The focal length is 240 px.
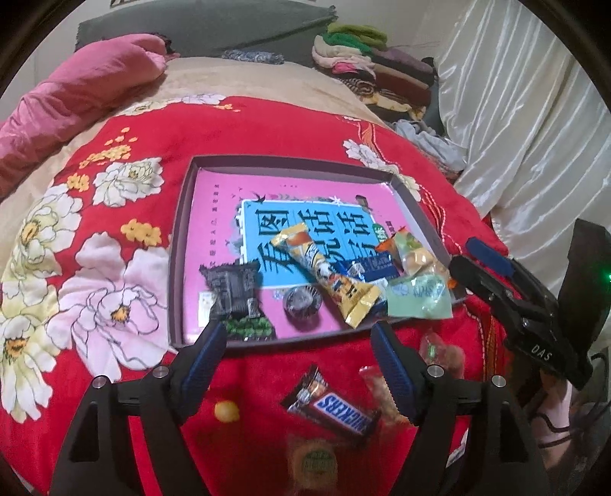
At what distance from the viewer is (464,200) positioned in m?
0.41

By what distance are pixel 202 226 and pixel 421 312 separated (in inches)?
9.01

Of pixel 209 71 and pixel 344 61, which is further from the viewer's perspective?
pixel 344 61

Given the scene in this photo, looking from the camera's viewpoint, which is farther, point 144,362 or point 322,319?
point 322,319

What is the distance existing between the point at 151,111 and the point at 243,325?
0.50 meters

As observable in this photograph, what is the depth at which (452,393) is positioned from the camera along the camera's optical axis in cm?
5.9

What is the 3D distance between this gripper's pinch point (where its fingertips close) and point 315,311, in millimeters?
46

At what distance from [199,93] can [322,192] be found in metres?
0.55

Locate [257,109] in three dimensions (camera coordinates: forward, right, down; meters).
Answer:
(0.450, -0.100, -0.345)

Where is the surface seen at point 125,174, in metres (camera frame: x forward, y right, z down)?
(0.220, -0.220, -0.108)

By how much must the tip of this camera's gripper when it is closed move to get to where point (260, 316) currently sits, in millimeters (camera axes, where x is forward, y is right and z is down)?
(39, -30, 6)

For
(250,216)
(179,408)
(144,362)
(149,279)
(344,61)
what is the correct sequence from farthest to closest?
(344,61)
(250,216)
(149,279)
(144,362)
(179,408)

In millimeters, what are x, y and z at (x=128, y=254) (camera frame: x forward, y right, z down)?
(179, -163, -7)

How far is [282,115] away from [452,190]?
41.6cm

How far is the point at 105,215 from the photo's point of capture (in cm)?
17.8

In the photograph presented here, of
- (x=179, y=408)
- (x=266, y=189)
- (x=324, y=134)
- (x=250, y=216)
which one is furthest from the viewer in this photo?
(x=324, y=134)

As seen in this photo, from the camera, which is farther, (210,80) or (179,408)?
(210,80)

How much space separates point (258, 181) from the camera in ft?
0.93

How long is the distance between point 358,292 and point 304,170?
19.9 centimetres

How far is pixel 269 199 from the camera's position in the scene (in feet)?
0.90

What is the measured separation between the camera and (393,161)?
1.503 feet

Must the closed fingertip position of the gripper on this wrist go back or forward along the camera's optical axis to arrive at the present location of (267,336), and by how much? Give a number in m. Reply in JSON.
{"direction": "forward", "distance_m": 0.035}

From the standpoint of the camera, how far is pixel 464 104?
43.90 inches

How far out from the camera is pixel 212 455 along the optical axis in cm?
11.4

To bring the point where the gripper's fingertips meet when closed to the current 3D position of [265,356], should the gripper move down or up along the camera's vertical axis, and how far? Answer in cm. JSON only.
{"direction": "down", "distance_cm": 3.4}

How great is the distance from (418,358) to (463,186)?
5.039 ft

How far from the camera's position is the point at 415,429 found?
0.521 feet
